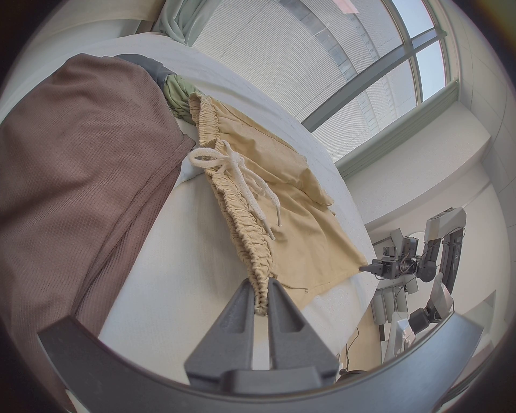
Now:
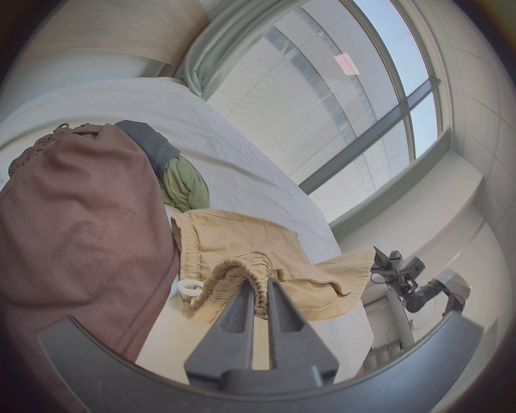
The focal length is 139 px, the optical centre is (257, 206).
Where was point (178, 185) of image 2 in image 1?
[179, 94]
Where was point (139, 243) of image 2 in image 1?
[146, 124]
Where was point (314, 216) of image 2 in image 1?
[318, 152]
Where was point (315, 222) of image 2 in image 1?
[320, 156]
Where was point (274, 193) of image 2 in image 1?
[276, 121]
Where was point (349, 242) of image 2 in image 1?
[354, 183]
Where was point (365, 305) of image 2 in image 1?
[371, 247]
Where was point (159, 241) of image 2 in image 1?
[166, 125]
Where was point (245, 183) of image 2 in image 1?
[244, 107]
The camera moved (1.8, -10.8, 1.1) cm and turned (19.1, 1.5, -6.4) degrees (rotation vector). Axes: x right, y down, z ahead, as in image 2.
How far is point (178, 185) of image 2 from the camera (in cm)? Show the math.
Match in image 1: (179, 94)
Lens distortion: too large to triangulate
Depth ≈ 23.2 cm
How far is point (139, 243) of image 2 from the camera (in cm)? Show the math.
Match in image 1: (146, 124)
Lens distortion: too large to triangulate
Depth ≈ 13.0 cm
